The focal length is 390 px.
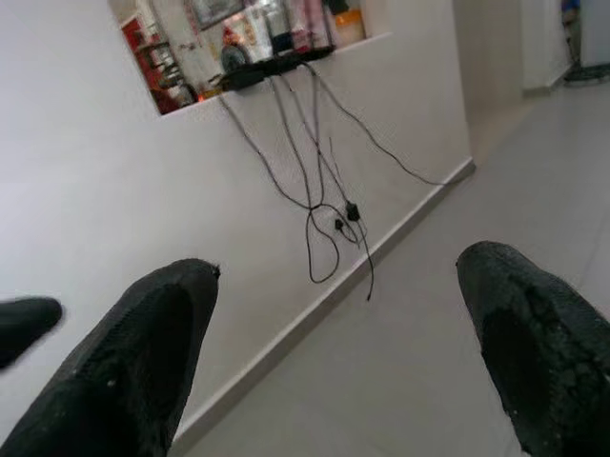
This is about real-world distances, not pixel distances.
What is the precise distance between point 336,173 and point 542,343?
1219 mm

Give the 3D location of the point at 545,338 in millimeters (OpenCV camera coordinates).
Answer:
(41, 19, 66)

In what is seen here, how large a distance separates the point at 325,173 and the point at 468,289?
1.15 meters

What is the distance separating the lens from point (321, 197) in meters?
1.24

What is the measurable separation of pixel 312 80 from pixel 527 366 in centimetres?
117.7

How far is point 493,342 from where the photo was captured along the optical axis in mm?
82

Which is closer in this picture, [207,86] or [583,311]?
[583,311]

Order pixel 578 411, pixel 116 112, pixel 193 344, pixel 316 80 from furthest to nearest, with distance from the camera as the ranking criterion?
pixel 316 80 > pixel 116 112 > pixel 193 344 > pixel 578 411

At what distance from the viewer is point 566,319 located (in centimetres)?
6.5

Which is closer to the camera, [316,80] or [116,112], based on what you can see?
[116,112]

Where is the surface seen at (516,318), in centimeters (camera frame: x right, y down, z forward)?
(4.0, 1.8, 7.3)

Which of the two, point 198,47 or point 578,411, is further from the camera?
point 198,47

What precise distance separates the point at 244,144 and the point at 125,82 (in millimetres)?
314

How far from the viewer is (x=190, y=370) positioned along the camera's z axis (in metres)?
0.08

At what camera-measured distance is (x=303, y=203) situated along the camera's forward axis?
1.19 metres

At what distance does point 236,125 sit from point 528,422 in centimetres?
100.5

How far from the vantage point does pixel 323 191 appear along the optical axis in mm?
1239

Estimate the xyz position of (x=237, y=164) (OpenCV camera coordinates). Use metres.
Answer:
(-0.182, -0.162, 1.019)

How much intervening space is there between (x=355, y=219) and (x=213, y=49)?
688 millimetres

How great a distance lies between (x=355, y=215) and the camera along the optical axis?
133.3cm

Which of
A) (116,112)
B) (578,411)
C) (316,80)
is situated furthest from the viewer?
(316,80)

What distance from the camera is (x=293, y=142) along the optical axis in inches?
44.65

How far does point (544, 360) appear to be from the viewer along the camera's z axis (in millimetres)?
66
